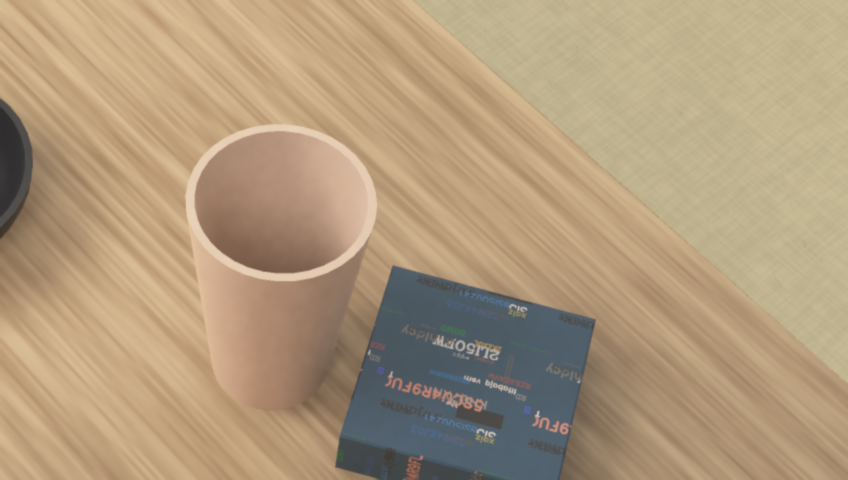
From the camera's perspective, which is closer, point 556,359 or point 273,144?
point 273,144

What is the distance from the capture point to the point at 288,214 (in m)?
0.687

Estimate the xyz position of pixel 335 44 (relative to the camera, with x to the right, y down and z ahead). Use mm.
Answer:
(-40, -88, 819)

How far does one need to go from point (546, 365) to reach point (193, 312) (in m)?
0.144

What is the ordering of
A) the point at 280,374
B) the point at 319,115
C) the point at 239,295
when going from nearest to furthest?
1. the point at 239,295
2. the point at 280,374
3. the point at 319,115

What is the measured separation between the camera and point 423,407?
69.0 centimetres

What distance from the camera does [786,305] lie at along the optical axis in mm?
1754

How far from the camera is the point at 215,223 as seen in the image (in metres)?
0.669

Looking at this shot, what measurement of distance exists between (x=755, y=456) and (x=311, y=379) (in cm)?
18.0

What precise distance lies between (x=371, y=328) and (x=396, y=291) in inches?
1.10

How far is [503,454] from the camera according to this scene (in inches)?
26.87

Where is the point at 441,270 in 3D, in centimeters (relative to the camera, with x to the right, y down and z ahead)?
(0.7, 1.3, 75.8)

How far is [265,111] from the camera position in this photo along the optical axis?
79.4cm

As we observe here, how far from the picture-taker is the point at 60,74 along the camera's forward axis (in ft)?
2.602

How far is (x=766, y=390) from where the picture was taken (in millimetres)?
742

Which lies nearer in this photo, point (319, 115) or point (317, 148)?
point (317, 148)

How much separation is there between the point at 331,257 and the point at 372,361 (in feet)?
0.143
